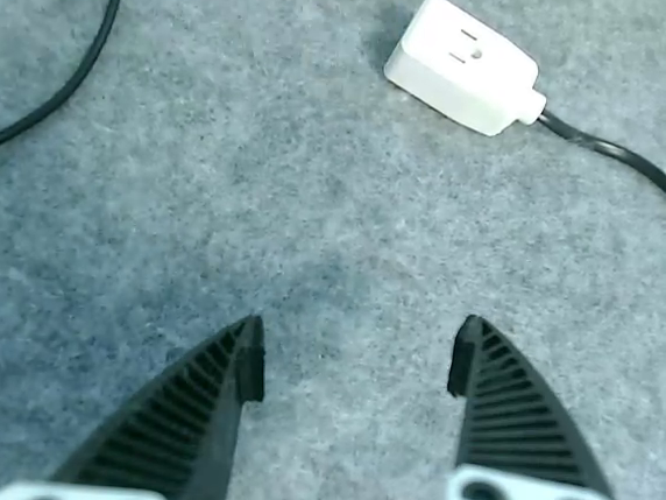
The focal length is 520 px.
Q: For this image, determine the depth of the plug at (452, 62). In inches, please. Number only.
A: 7.2
Q: What's the grasp width for the plug at (452, 62) (inches)? Number only.
A: 1.3
Q: Can u tell how long the plug at (452, 62) is
In inches, please. Number only.
A: 2.2
